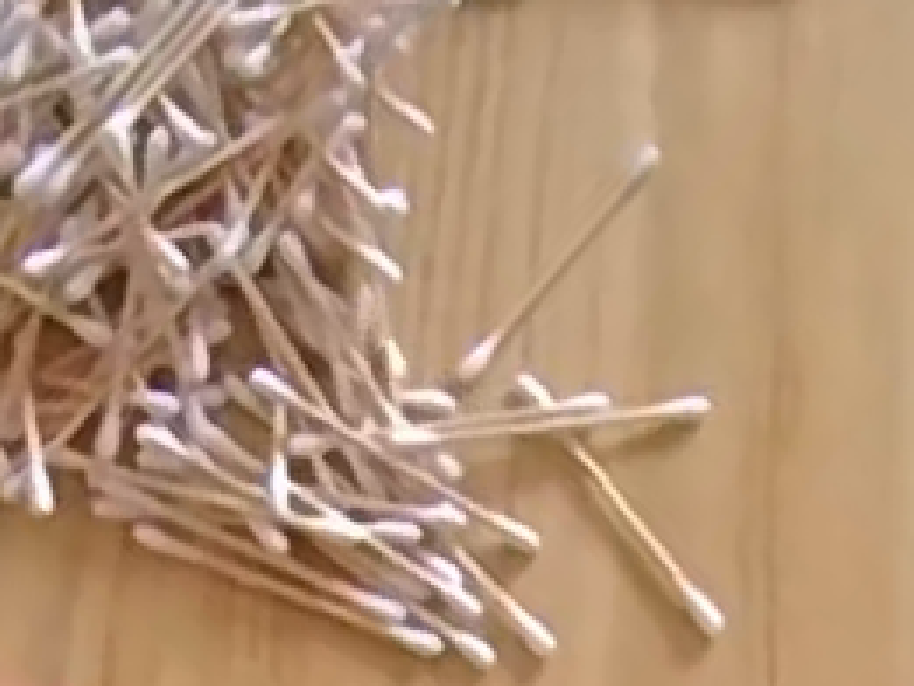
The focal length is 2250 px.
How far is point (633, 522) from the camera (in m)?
0.486
